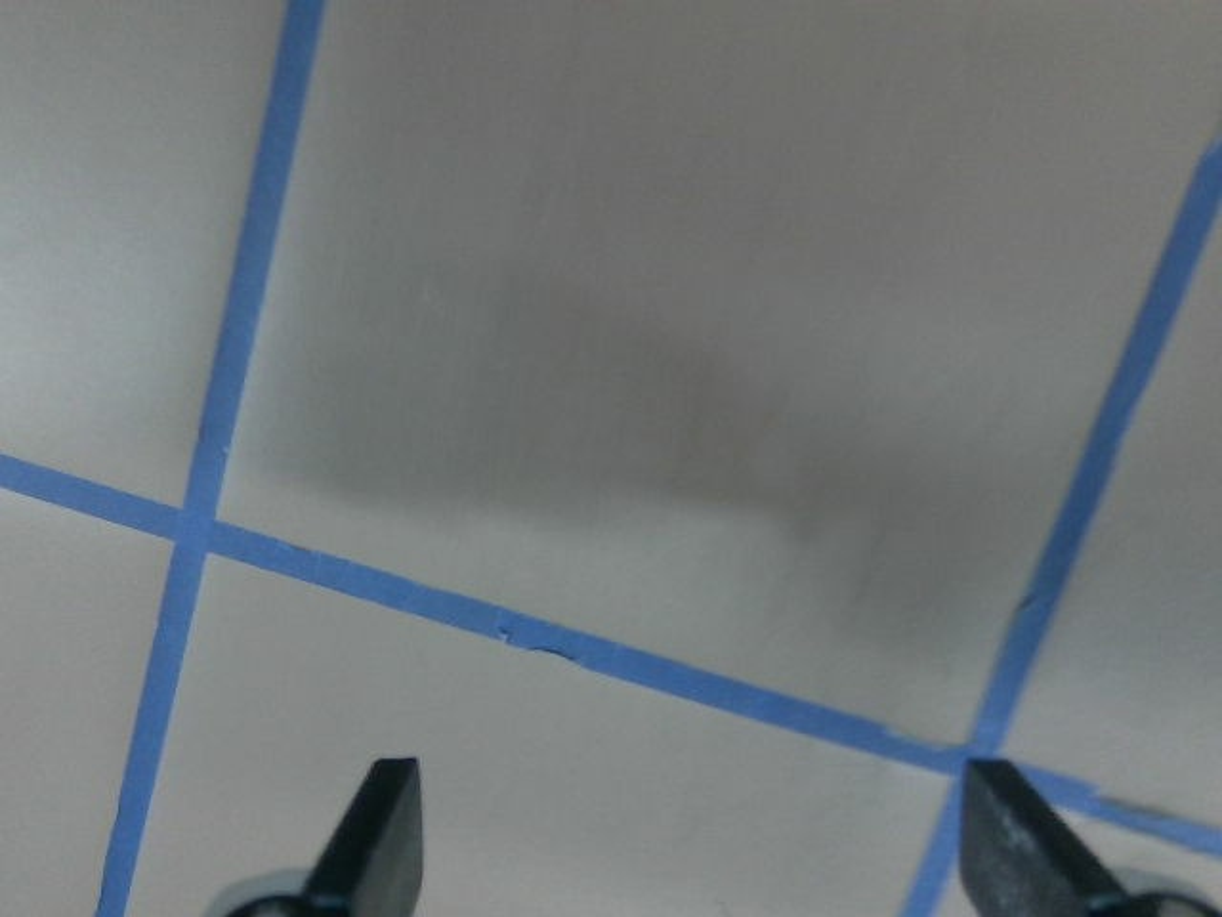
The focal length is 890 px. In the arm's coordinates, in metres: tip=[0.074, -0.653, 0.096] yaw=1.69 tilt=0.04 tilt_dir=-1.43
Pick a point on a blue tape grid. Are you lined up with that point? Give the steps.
Blue tape grid: at (193, 526)
Where the gripper would land: (674, 622)
Offset right in the image ≈ -0.139 m
Offset up in the image ≈ 0.031 m
Image right, in the arm's axes = (cos(yaw), sin(yaw)) = (cos(1.69), sin(1.69)) = (-0.119, 0.993)
Image up, in the arm's axes = (-sin(yaw), cos(yaw)) = (-0.993, -0.119)
Move = offset right × image right + offset up × image up = -0.139 × (-0.119, 0.993) + 0.031 × (-0.993, -0.119) = (-0.014, -0.142) m
Target = tip + move = (0.074, -0.653) + (-0.014, -0.142) = (0.060, -0.795) m
Length of the move = √((-0.014)² + (-0.142)²) = 0.143 m
Lined up (within 0.02 m)? 0.143 ≥ 0.02, so no
